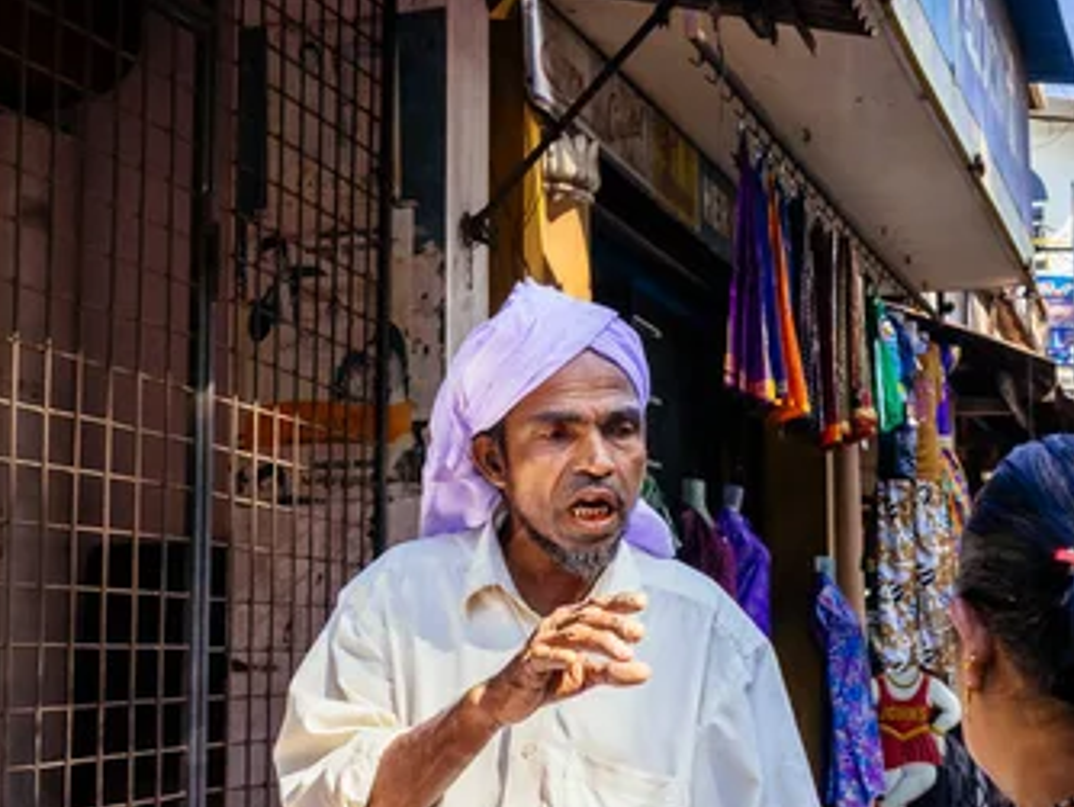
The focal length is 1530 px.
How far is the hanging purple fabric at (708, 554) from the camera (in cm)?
585.9
